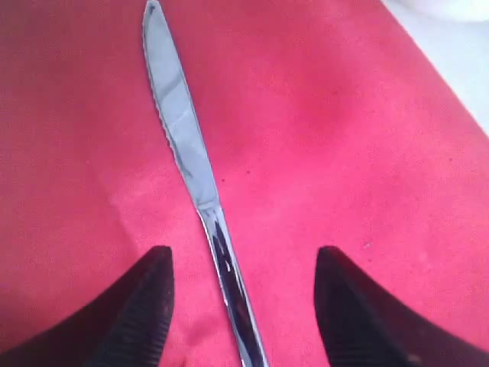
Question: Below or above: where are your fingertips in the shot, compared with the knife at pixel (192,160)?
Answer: below

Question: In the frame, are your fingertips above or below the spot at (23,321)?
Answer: above

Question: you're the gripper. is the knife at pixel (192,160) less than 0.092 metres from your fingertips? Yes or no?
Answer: yes

